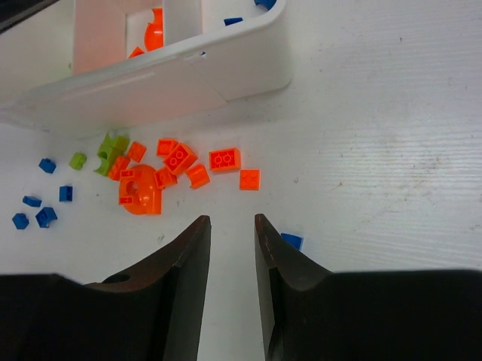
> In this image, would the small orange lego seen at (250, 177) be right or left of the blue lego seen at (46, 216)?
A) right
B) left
A
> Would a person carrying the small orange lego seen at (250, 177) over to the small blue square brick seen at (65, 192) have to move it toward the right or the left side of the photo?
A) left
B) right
A
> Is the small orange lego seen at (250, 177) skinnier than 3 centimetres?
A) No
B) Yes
B
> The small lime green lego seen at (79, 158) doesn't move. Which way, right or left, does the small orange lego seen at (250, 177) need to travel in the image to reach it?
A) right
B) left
B
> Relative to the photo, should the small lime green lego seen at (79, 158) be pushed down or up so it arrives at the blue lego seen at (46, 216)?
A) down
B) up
A
